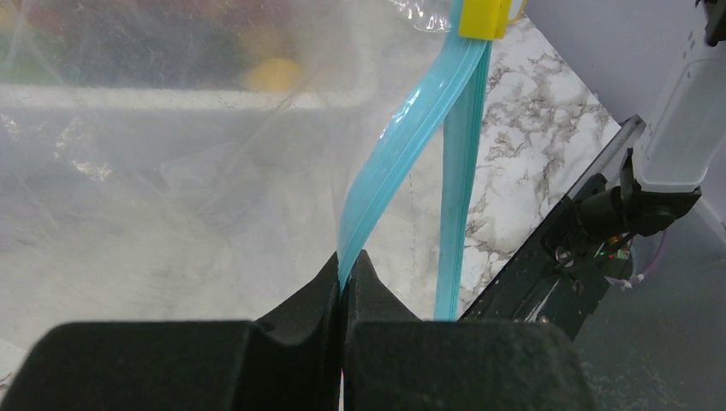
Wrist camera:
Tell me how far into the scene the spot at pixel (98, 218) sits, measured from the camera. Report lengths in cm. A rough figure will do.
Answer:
31
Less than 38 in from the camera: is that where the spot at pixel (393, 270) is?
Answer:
Yes.
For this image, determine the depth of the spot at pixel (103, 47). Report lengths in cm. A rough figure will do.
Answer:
35
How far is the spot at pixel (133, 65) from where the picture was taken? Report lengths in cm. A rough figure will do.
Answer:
36
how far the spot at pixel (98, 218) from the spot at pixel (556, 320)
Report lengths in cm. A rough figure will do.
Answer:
50
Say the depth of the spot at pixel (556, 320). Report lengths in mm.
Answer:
455
